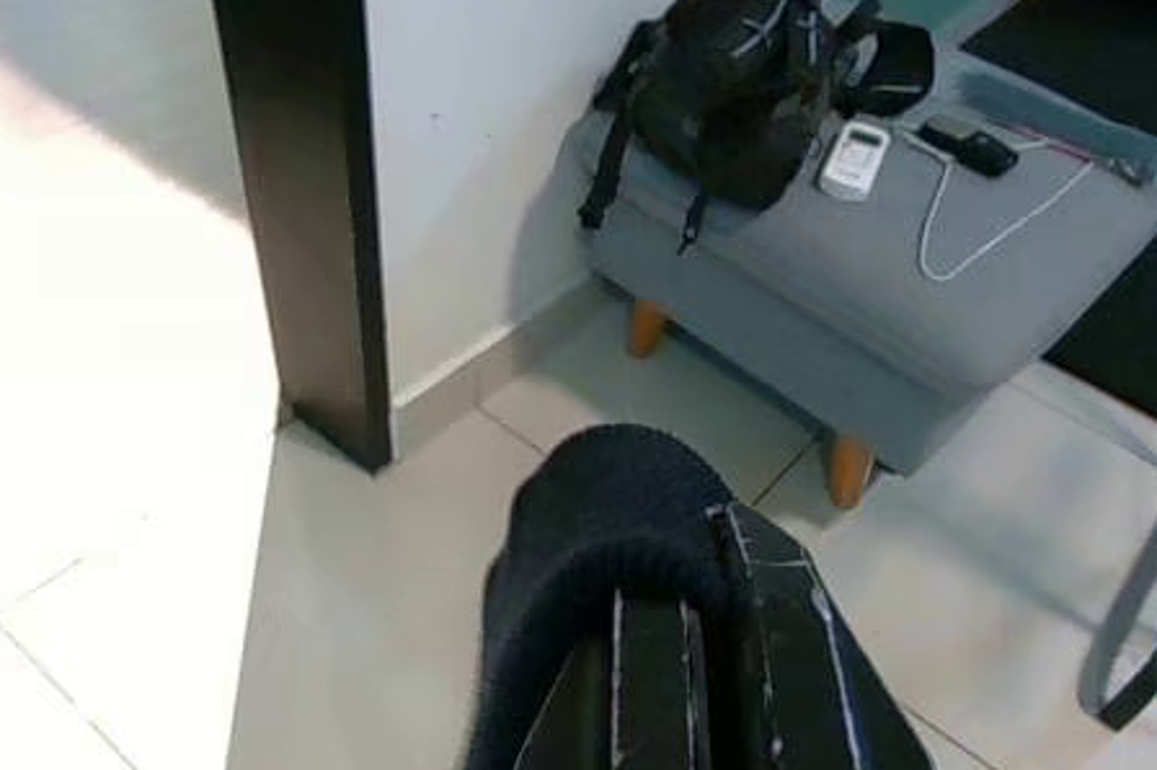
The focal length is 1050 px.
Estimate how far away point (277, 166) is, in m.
0.92
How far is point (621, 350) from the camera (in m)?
1.29
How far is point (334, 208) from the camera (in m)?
0.90
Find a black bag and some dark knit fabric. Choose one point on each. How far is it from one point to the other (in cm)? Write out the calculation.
Black bag: at (726, 86), depth: about 94.6 cm
Dark knit fabric: at (610, 515), depth: about 9.5 cm
Gap across the image: about 32.4 cm
Depth gap = 94.6 - 9.5 = 85.1 cm
Distance = sqrt(gap across the image^2 + depth gap^2) = sqrt(32.4^2 + 85.1^2) = 91.1 cm
